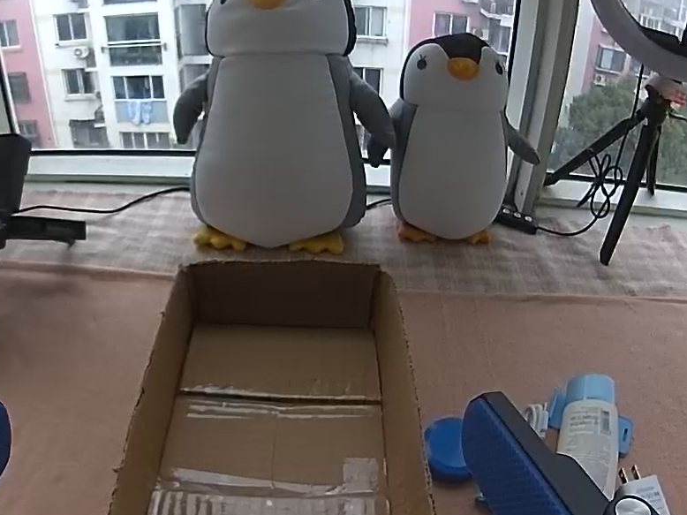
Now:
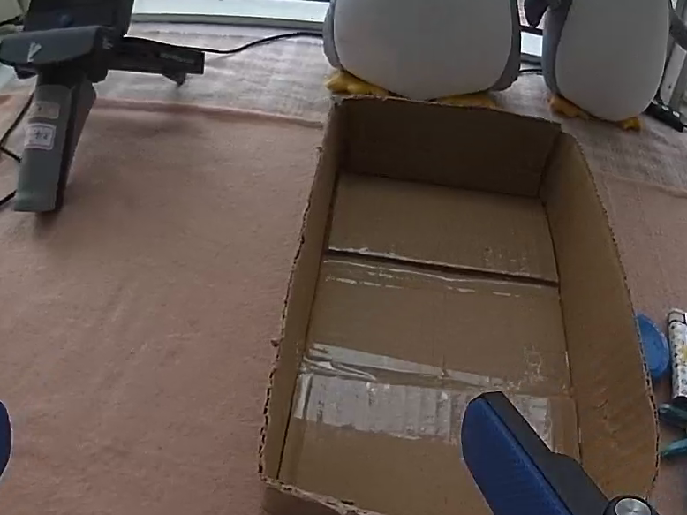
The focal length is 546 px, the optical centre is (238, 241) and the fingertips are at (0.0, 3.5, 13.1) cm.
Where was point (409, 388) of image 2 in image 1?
[240, 498]
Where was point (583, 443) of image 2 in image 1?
out of view
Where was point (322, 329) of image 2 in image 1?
[172, 456]
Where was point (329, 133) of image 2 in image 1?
[174, 296]
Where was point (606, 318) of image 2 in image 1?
[405, 432]
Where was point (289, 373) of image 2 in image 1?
[139, 490]
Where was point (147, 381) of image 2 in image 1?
[40, 500]
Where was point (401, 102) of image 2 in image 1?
[238, 263]
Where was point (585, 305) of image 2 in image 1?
[396, 420]
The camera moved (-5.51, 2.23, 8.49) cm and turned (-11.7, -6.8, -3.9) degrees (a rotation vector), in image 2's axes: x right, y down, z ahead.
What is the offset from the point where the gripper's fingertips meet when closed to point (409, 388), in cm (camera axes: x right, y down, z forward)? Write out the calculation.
Same point in image 1: (240, 498)
Lens distortion: too large to triangulate
Depth ≈ 26.3 cm
Right of the camera ≈ 8.7 cm
Down from the camera ≈ 7.5 cm
From the fingertips = (right, down, depth) - fingertips = (8.7, 7.5, 26.3) - (0.0, 3.5, 13.1) = (8.7, 4.0, 13.2) cm
Would the fingertips close on that exact spot? no
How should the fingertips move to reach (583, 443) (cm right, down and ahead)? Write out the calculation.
Same point in image 1: out of view, so can't triangulate
Depth ≈ 22.3 cm
Right of the camera ≈ 17.5 cm
Down from the camera ≈ 10.3 cm
From the fingertips = (right, down, depth) - fingertips = (17.5, 10.3, 22.3) - (0.0, 3.5, 13.1) = (17.5, 6.8, 9.2) cm
Would the fingertips close on that exact spot? no
